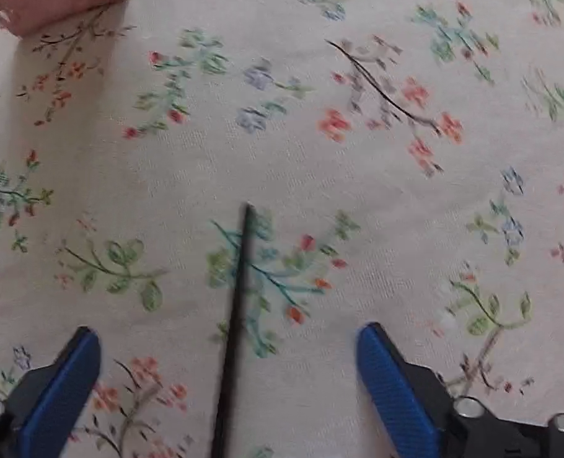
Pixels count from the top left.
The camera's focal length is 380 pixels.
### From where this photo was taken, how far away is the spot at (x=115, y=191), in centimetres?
About 13.0 centimetres.

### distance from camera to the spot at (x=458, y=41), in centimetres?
The spot at (x=458, y=41) sits about 13.8 centimetres away.

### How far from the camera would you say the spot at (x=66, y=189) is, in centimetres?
Somewhere near 13.1 centimetres.

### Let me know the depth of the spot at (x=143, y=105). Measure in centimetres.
I'd estimate 13.6 centimetres.

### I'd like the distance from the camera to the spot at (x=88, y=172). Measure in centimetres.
Roughly 13.2 centimetres from the viewpoint.

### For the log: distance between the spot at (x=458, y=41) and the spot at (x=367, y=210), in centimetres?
approx 9.0 centimetres

